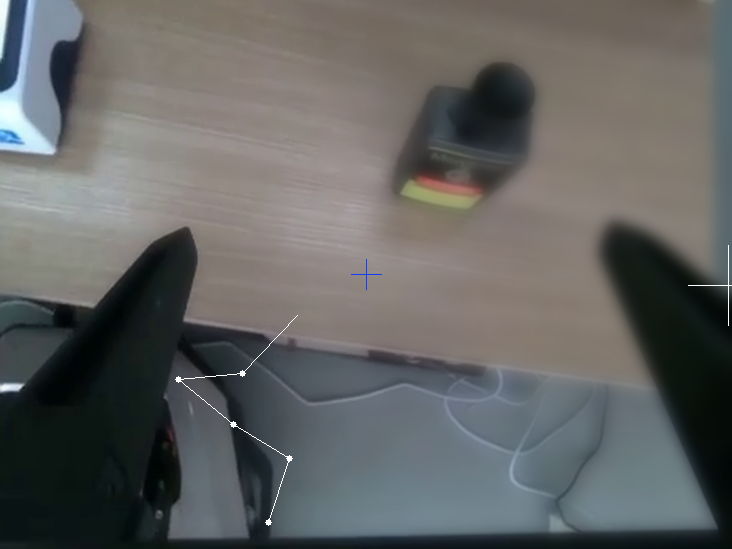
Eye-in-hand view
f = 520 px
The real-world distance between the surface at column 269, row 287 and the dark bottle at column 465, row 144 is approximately 16.3 cm.
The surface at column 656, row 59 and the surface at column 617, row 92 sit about 5.5 cm from each other.
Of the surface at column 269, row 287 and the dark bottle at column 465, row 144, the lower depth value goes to the dark bottle at column 465, row 144.
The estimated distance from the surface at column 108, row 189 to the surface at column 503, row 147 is 26.2 cm.
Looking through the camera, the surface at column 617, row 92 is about 44.1 cm away.
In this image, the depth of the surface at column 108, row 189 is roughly 35.1 cm.
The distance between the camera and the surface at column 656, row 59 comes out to 45.5 cm.
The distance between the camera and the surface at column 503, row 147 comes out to 29.6 cm.
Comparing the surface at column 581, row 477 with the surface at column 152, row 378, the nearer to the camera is the surface at column 152, row 378.
